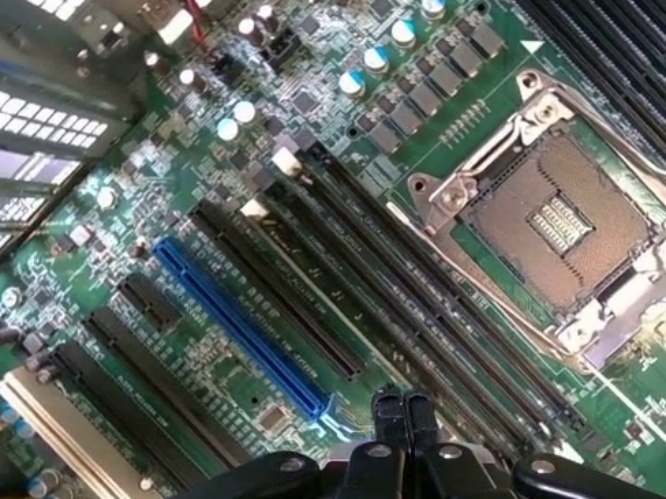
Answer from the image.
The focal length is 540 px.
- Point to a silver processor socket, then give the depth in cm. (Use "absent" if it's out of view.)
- (x=562, y=218), 19.9 cm
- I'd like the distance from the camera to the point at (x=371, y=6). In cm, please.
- 20.3 cm
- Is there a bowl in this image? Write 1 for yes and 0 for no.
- 0
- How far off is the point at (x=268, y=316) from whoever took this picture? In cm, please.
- 21.4 cm
